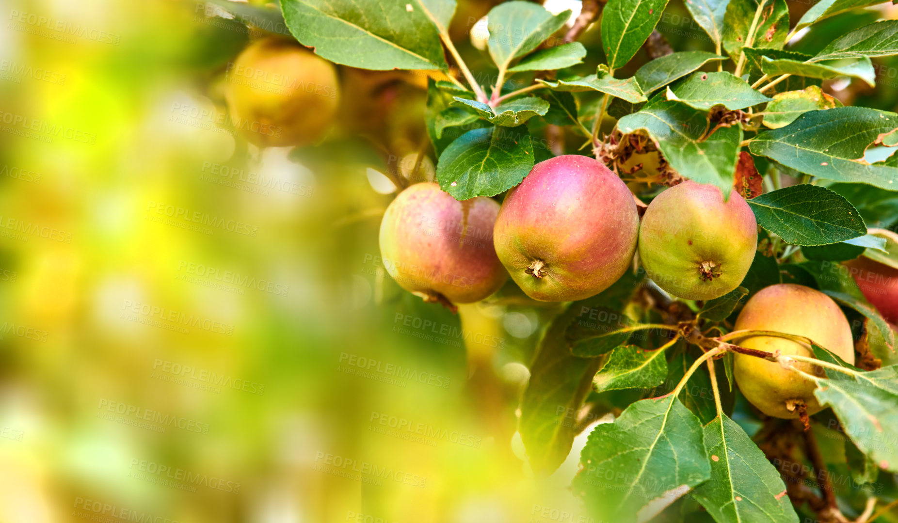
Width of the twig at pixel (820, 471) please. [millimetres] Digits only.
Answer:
7
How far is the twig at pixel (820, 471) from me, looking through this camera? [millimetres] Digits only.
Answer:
335
